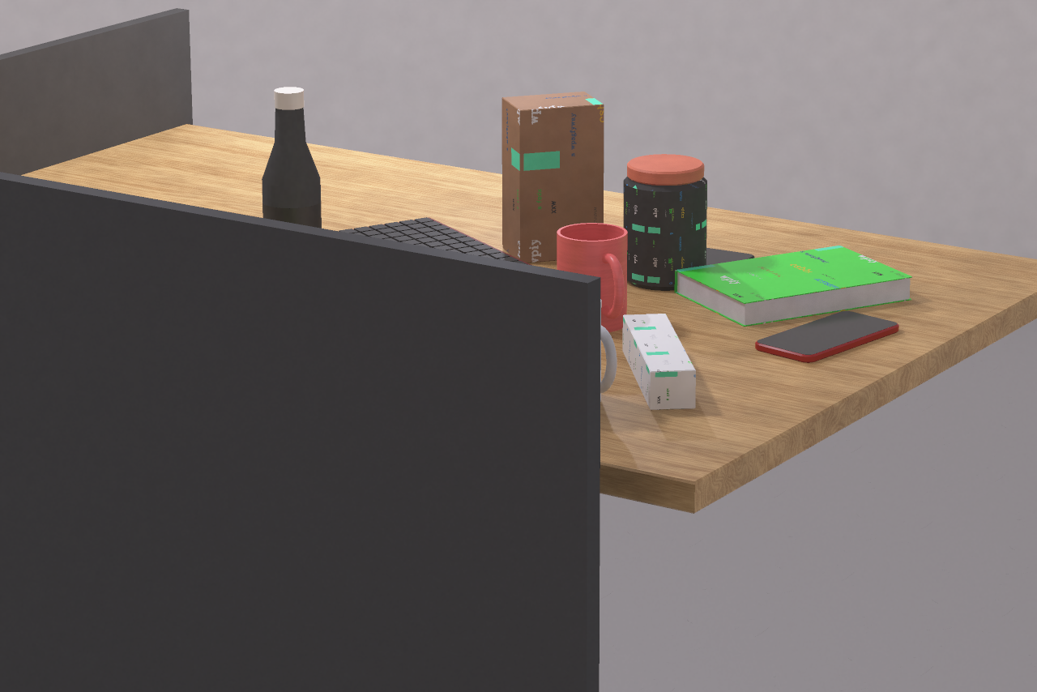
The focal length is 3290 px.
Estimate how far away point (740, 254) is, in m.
3.57
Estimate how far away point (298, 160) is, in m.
3.34
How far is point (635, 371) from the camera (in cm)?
317.0
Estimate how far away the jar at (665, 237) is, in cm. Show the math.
True size ≈ 14.5 cm
Opposite edges: (665, 154), (665, 290)
Size in pixels = 290 − 154 = 136 px
Depth = focal length × true size ÷ size in pixels = 3290 × 14.5 ÷ 136 = 350.8 cm
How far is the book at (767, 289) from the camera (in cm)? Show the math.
True size ≈ 22.0 cm
Opposite edges: (691, 301), (897, 270)
Size in pixels = √((897 − 691)² + (301 − 270)²) = 208 px
Depth = focal length × true size ÷ size in pixels = 3290 × 22.0 ÷ 208 = 348.0 cm
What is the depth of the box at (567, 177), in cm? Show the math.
True size ≈ 11.0 cm
Opposite edges: (503, 177), (603, 177)
Size in pixels = 603 − 503 = 100 px
Depth = focal length × true size ÷ size in pixels = 3290 × 11.0 ÷ 100 = 361.9 cm
